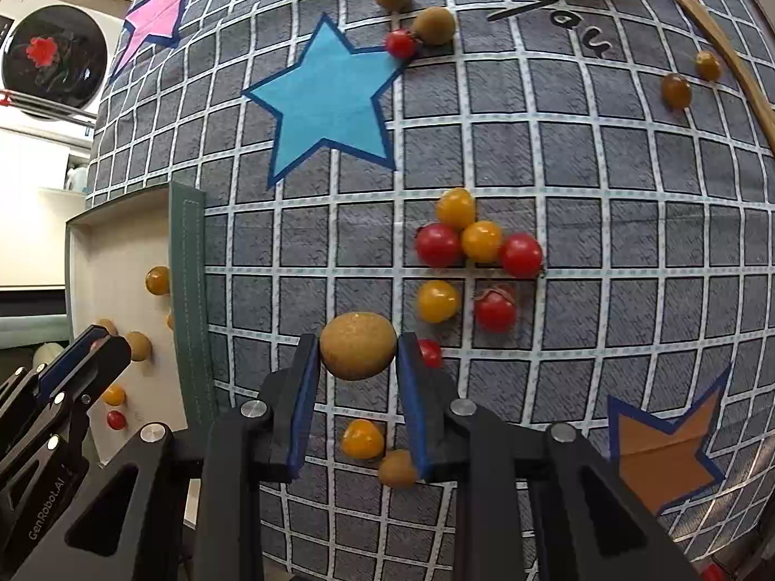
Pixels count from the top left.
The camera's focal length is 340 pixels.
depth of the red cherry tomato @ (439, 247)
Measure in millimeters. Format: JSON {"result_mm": 161}
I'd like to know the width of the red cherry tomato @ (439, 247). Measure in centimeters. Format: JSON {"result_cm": 2.2}
